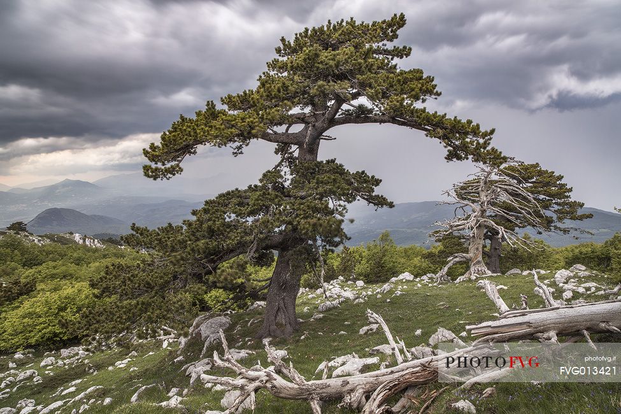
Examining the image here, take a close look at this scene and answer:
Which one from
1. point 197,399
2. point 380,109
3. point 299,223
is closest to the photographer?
point 197,399

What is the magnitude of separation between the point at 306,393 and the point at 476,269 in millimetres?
27686

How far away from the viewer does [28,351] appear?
35.0 metres

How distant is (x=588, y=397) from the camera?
4793mm

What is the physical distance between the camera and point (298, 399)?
21.5 feet

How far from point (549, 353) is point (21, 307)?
176 feet

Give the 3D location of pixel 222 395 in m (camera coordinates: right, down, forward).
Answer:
(-2.93, 6.30, 9.77)

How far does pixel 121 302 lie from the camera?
40.9 feet

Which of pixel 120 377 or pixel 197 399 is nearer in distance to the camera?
pixel 197 399

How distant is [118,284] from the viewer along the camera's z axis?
506 inches

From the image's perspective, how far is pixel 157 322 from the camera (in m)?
11.7

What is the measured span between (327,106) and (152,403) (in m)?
15.4

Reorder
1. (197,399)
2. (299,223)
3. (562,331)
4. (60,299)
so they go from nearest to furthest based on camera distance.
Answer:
(562,331)
(197,399)
(299,223)
(60,299)

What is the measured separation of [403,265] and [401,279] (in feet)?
69.5

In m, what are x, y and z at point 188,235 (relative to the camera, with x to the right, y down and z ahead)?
(-5.50, 1.31, 13.24)

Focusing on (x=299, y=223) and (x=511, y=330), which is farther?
(x=299, y=223)

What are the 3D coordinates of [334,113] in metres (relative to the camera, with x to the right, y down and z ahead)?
(1.42, -5.53, 17.23)

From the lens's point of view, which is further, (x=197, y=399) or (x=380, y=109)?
(x=380, y=109)

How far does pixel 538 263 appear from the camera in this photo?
43.7 m

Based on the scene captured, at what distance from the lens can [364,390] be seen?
6.43 m

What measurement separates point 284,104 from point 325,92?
2.12 meters

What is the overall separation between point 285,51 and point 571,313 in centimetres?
1948

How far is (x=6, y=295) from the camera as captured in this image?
4109 centimetres
